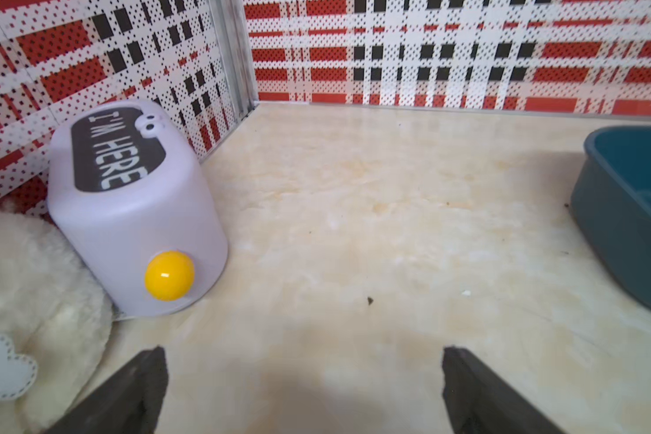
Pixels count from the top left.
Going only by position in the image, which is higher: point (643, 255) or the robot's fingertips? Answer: Point (643, 255)
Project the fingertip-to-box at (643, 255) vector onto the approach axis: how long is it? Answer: Roughly 10.0 cm
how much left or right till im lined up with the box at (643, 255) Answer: 23.2 cm to the right
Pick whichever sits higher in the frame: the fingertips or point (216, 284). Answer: Point (216, 284)
